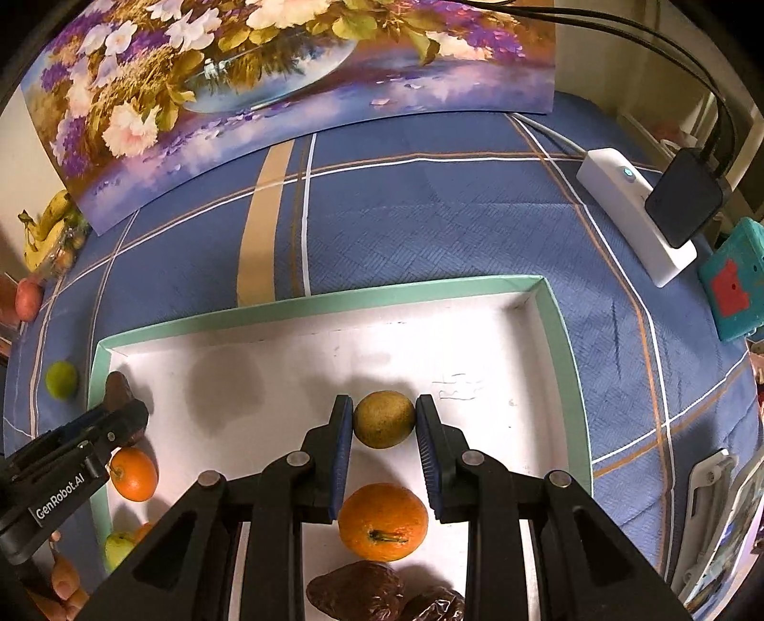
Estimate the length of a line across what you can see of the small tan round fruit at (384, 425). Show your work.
True span ≈ 2.3 cm
Edges: (384, 390), (384, 448)
Span in pixels = 448 - 390 = 58 px
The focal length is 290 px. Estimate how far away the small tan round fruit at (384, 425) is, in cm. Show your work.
Distance from the camera = focal length · true span / span in pixels = 290 · 2.3 / 58 = 11.5 cm
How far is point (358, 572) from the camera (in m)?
0.088
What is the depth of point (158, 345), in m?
0.152
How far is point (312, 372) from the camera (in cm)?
14.4
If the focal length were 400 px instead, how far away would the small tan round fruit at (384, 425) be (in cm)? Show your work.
Distance from the camera = focal length · true span / span in pixels = 400 · 2.3 / 58 = 15.9 cm
